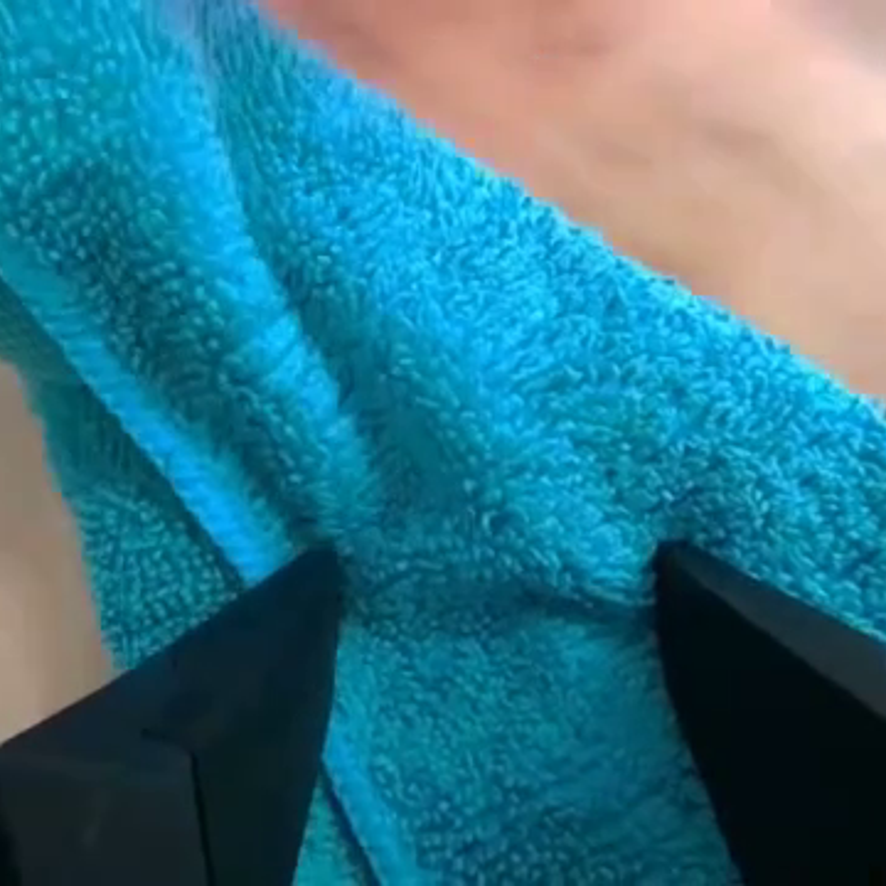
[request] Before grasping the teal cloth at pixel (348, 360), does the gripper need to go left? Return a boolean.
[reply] True
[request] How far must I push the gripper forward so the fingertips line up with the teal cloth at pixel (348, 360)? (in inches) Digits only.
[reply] 0.5
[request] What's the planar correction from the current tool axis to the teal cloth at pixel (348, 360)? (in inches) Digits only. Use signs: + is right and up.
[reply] [-0.8, 1.1]
